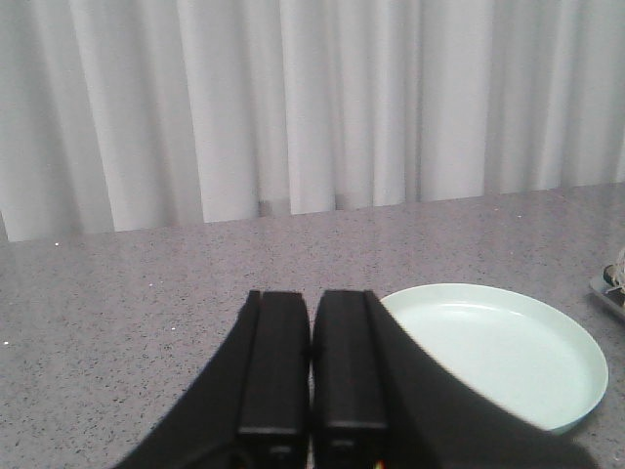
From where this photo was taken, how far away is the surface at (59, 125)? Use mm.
700 millimeters
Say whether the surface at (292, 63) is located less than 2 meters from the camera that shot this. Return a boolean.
True
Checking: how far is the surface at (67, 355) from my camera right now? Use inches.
17.2 inches
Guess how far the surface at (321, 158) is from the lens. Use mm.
718 millimeters
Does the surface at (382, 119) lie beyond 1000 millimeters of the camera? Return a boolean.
False
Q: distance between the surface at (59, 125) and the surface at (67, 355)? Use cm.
39.5 centimeters
